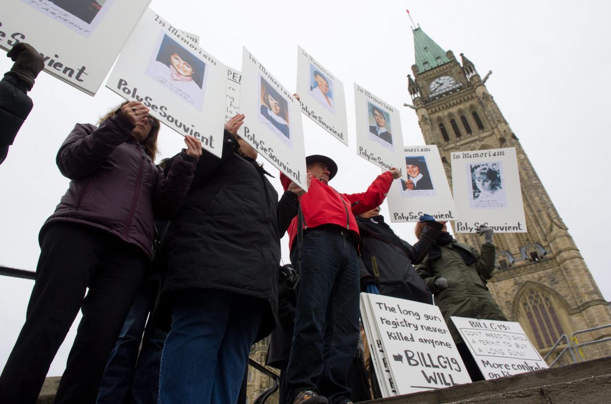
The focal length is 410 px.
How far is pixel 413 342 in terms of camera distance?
2871 millimetres

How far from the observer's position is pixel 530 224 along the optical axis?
30516 millimetres

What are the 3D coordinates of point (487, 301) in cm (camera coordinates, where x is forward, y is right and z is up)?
(379, 166, -91)

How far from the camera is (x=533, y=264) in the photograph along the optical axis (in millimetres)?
28328

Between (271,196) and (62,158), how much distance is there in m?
1.07

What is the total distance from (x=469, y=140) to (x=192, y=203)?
36332 millimetres

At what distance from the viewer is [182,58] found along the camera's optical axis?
271 cm

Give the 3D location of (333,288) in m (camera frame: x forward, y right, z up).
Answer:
(2.69, 0.18, -0.56)

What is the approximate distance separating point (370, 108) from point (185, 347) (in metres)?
3.61

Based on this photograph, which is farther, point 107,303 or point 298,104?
point 298,104

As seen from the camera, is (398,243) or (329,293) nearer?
(329,293)

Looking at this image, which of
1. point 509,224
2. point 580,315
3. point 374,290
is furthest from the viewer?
point 580,315

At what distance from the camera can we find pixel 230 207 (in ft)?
6.80

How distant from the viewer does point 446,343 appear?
9.99 feet

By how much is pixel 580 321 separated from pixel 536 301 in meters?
2.76

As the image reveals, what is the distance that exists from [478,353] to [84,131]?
3.17m

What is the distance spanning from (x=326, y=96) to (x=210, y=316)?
9.50 ft

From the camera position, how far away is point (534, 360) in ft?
11.2

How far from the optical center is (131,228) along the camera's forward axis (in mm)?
1951

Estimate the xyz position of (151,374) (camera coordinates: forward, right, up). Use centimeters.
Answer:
(218, -81, -91)

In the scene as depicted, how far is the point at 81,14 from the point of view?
226 centimetres

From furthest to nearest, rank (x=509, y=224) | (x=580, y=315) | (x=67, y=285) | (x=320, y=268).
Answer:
(x=580, y=315)
(x=509, y=224)
(x=320, y=268)
(x=67, y=285)

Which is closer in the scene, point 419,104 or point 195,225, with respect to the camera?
point 195,225
